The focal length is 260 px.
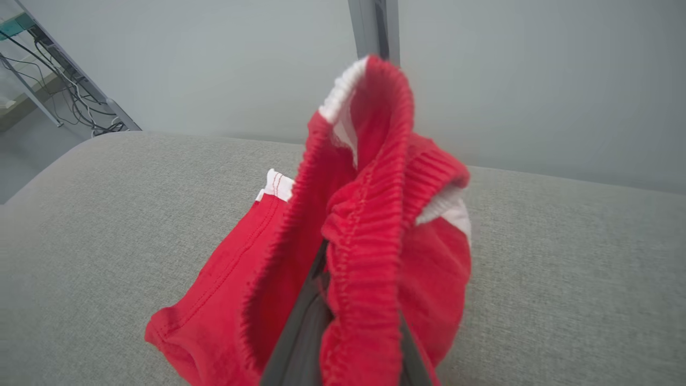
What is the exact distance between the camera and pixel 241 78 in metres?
0.57

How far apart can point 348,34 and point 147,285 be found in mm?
429

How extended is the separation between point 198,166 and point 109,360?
21.6 cm

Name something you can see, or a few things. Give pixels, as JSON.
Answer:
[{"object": "garment", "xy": [365, 230]}]

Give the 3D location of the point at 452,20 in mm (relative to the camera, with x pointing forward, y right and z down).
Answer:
(348, 146, -257)

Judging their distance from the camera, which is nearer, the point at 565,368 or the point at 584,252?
the point at 565,368

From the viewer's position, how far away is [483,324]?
143 mm

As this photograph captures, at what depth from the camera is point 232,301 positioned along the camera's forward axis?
181mm

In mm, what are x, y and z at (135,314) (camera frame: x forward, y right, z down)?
(194, -156, 77)

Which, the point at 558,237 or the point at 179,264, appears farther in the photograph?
the point at 179,264

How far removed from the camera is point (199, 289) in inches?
7.65

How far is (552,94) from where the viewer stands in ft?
1.18

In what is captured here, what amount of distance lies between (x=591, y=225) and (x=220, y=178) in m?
0.33

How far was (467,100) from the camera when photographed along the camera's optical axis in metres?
0.42

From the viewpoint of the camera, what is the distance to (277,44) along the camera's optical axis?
0.48m

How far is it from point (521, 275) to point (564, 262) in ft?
0.09

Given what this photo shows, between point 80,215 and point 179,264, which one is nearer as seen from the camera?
point 179,264

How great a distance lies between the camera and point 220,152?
33.3 centimetres
